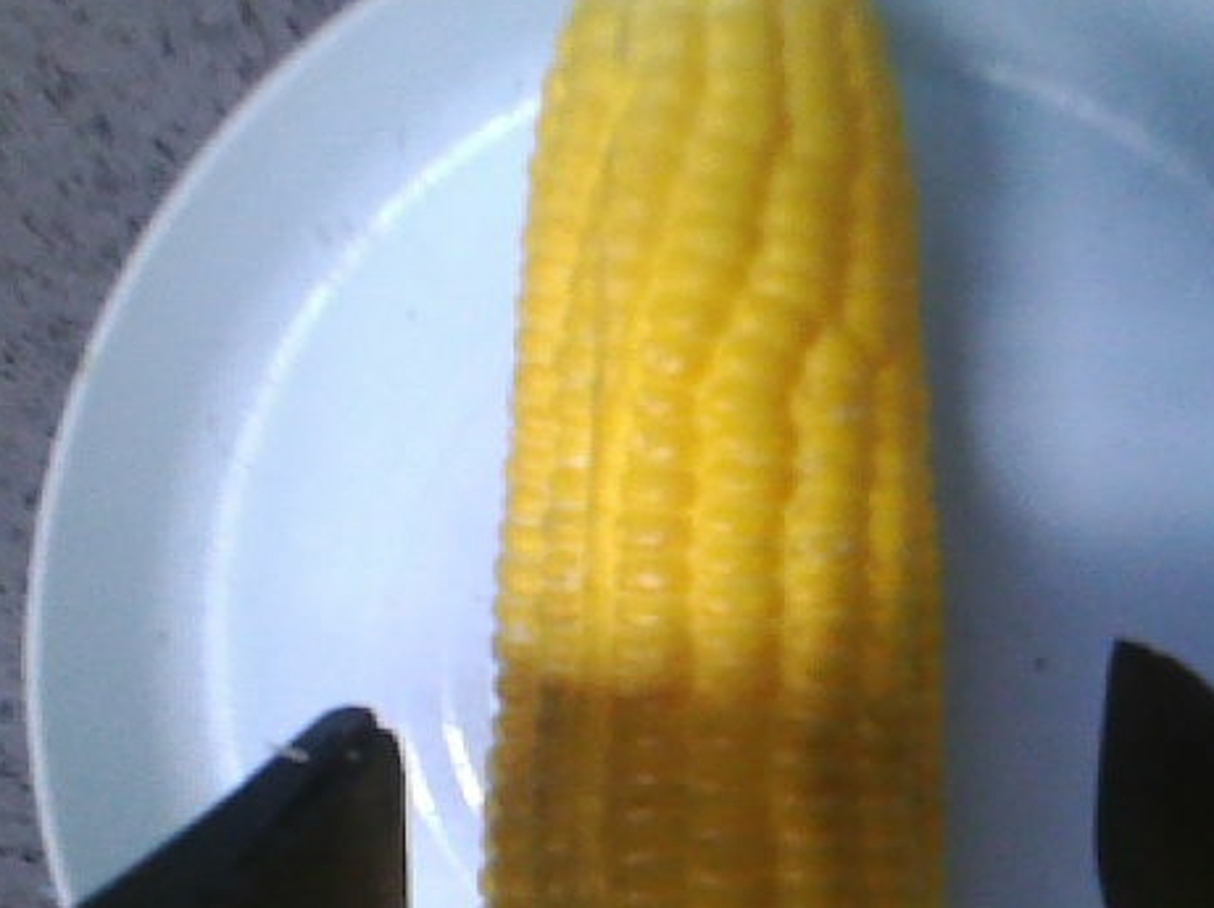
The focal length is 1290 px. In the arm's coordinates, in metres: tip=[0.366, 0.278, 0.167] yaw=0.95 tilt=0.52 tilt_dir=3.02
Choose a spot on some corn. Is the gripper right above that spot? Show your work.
Corn: pixel (717, 809)
Spot straight below the gripper: (767, 793)
Error right in the picture ≈ -0.004 m
Error up in the picture ≈ -0.001 m
Picture right, in the arm's axes = (cos(yaw), sin(yaw)) = (cos(0.95), sin(0.95)) = (0.582, 0.813)
Picture up, in the arm's axes = (-sin(yaw), cos(yaw)) = (-0.813, 0.582)
Move = error right * picture right + error up * picture up = -0.004 * (0.582, 0.813) + (-0.001) * (-0.813, 0.582) = (-0.002, -0.004) m
New position = tip + move = (0.366, 0.278) + (-0.002, -0.004) = (0.364, 0.274) m
Length of the move = sqrt((-0.002)^2 + (-0.004)^2) = 0.004 m
Lined up (within 0.02 m)? 0.004 < 0.02, so yes
